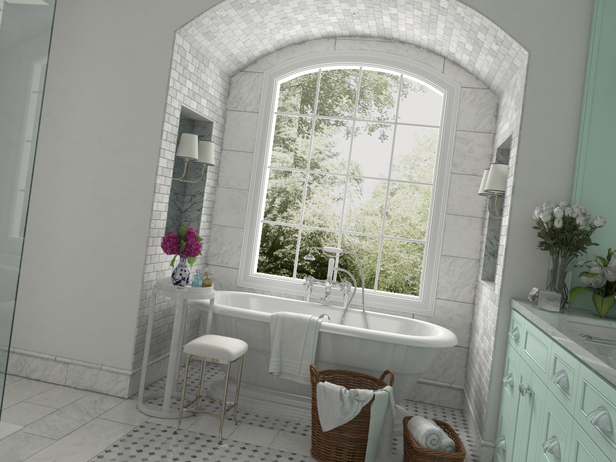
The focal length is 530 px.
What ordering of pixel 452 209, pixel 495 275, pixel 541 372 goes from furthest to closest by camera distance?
pixel 452 209 → pixel 495 275 → pixel 541 372

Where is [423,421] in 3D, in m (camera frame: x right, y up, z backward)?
(0.71, -1.31, -3.28)

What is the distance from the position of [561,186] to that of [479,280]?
1.31 meters

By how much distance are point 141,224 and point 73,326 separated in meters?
0.95

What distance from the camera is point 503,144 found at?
4174 mm

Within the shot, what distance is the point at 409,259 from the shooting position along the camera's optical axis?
384 inches

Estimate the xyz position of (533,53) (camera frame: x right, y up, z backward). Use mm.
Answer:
(1470, 1010, -3477)

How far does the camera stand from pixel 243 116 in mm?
5115

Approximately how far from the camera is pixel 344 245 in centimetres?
999

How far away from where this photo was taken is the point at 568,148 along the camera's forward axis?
11.2 ft

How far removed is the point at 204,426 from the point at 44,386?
4.33 feet

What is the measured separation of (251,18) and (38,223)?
7.63 ft

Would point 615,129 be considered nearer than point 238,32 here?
Yes

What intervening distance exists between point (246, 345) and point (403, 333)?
4.72ft

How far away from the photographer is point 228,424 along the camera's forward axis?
3.70 meters

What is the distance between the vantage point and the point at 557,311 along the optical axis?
2.99 metres

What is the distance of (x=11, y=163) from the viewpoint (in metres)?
2.63

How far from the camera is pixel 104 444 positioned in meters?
3.18

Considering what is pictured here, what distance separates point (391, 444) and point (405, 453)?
0.12 m

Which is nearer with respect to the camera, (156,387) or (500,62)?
(500,62)

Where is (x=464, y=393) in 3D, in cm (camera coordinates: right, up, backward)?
(135, -160, -460)

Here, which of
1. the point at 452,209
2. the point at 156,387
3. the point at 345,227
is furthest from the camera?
the point at 345,227

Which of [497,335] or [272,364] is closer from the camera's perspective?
[497,335]
